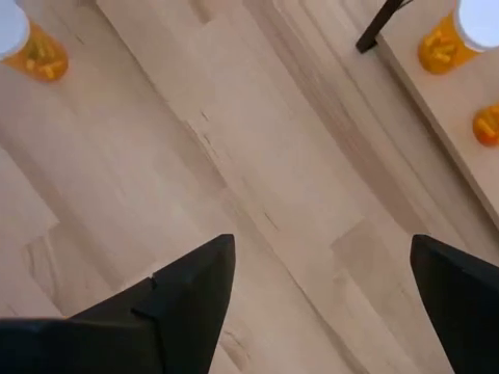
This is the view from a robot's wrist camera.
Should a gripper that must stay clear of the round white cap at 483,17 avoid moving left from the bottle at 5,37, as seen by the camera? no
If a pointer landed on the round white cap at 483,17 when it was meant for the bottle at 5,37, which direction would correct it, left or right? left
